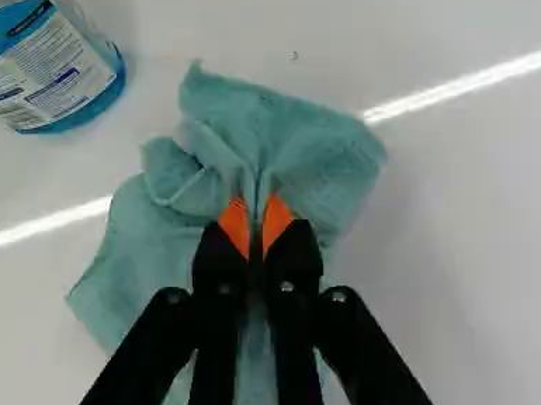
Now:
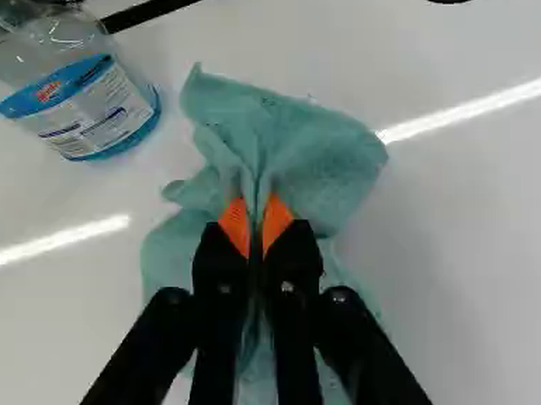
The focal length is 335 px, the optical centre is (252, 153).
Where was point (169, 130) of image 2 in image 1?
[136, 96]
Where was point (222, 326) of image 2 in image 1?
on the gripper
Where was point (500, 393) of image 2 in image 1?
[515, 390]
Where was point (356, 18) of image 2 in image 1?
out of view
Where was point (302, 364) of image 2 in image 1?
on the gripper
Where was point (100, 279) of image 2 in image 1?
[57, 267]
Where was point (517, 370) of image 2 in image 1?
[535, 364]
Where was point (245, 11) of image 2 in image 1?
out of view
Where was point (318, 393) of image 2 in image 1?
on the gripper
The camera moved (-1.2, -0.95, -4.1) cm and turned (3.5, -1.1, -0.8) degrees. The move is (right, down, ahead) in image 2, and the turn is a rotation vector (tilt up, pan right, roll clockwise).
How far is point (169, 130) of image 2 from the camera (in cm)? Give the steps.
Same point in image 1: (136, 96)
Lens distortion: small
Without the rotation = (136, 96) rotated by (-3.5, 1.1, 0.8) degrees = (145, 116)
Disparity in x = 145 - 169 = -24 px
Pixels from centre = 145 - 252 = -107 px
Depth = (focal length * move right - pixels from centre * move ahead) / disparity = (335 * (-1.2) - (-107) * (-4.1)) / (-24) = (-402 - 438.7) / (-24) = -840.7 / (-24) = 35.0 cm
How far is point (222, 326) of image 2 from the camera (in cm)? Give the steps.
Same point in image 1: it moves with the camera, so can't triangulate
Depth ≈ 11.0 cm
